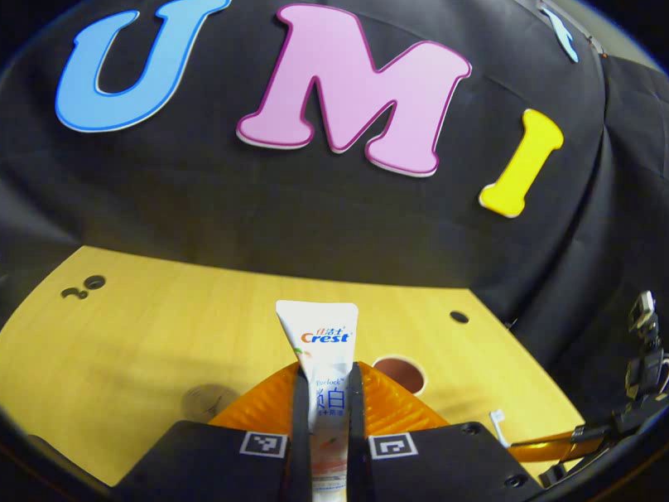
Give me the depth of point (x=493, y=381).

Around 0.396 metres

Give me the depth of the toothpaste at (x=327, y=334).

Around 0.119 metres

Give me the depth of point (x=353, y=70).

Around 0.330 metres

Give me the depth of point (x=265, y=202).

Around 0.455 metres

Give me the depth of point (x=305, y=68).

Around 0.318 metres

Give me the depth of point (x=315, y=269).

Around 0.572 metres

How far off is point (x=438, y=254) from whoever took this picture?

Around 0.580 metres

